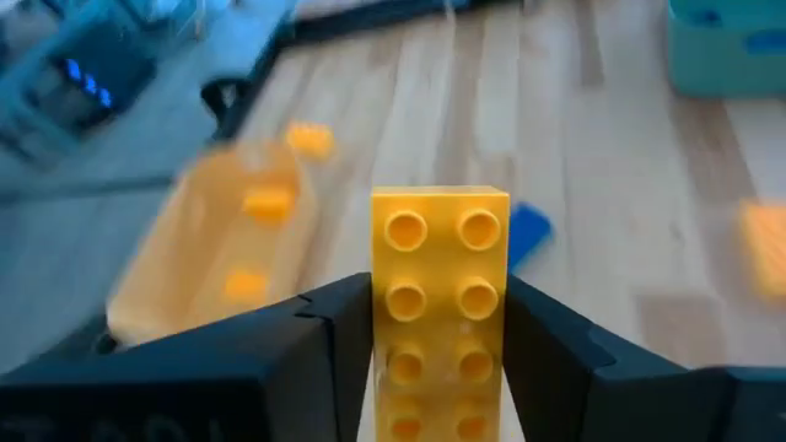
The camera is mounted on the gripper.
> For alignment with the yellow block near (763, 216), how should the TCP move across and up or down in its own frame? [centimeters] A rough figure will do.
right by 24; down by 3
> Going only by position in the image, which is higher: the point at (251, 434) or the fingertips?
the fingertips
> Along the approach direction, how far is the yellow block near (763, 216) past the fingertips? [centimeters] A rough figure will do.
16
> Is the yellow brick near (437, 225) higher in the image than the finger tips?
yes
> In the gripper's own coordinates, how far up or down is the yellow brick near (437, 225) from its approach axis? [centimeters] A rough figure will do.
up by 2
